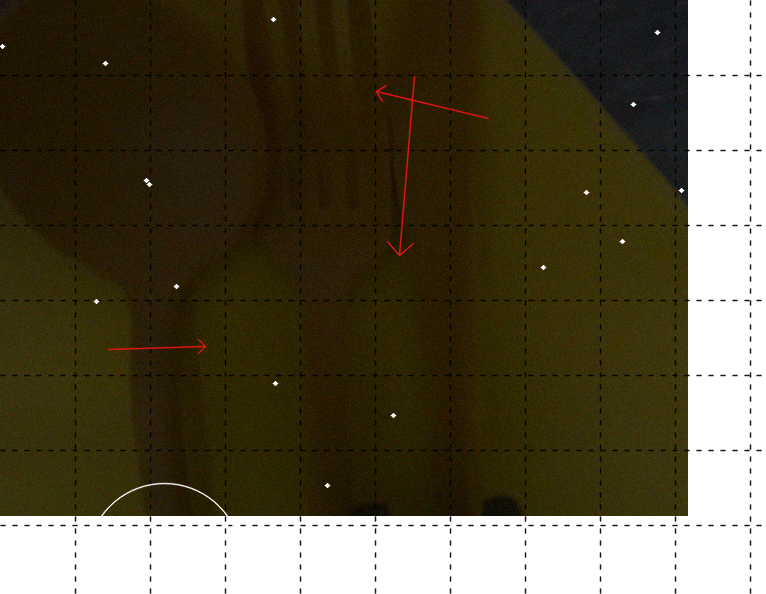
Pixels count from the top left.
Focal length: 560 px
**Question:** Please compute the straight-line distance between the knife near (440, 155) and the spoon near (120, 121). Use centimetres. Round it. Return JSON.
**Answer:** {"answer_cm": 5}

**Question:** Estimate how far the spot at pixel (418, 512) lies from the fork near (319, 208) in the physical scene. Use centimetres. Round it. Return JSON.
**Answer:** {"answer_cm": 6}

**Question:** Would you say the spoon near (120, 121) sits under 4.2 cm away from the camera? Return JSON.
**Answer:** {"answer": false}

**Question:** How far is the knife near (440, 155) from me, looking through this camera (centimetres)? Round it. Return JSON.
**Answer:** {"answer_cm": 9}

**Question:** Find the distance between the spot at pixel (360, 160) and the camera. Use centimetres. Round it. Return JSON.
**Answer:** {"answer_cm": 9}

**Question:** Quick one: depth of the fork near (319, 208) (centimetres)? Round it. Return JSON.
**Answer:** {"answer_cm": 10}

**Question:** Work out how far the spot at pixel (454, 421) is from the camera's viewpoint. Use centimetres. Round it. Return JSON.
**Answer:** {"answer_cm": 10}

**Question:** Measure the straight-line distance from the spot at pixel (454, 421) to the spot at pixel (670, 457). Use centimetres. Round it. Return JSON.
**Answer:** {"answer_cm": 4}

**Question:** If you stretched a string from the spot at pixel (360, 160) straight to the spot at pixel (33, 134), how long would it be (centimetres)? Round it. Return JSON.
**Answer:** {"answer_cm": 5}

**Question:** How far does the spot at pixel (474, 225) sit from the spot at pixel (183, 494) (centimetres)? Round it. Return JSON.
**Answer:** {"answer_cm": 7}

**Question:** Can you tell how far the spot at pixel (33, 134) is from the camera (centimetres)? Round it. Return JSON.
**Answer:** {"answer_cm": 9}

